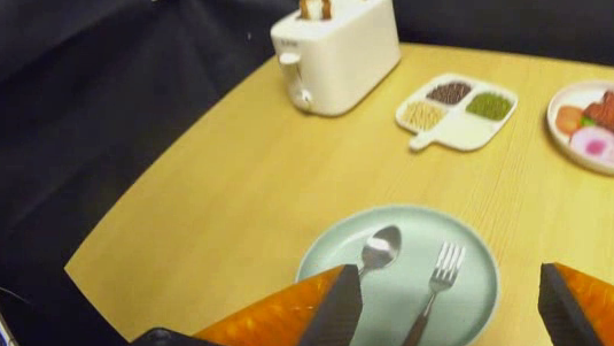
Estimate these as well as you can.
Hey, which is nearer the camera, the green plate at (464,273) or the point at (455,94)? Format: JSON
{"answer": "green plate at (464,273)"}
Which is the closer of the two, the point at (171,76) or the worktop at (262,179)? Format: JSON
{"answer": "worktop at (262,179)"}
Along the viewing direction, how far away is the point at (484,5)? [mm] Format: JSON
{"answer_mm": 589}
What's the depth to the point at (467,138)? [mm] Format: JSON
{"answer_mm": 470}
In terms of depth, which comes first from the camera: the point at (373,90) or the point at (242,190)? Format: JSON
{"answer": "point at (242,190)"}
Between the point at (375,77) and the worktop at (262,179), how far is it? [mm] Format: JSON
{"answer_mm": 282}
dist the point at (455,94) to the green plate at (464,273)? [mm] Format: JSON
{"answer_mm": 348}
